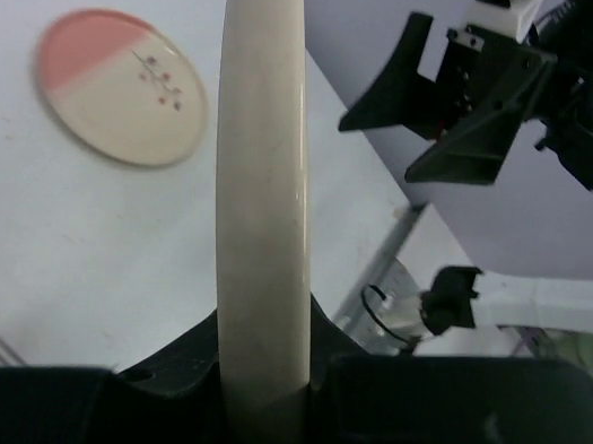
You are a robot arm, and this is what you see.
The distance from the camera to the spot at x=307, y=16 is 830 mm.
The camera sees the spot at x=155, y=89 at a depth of 567 mm.
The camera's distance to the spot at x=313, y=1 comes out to 811 mm.
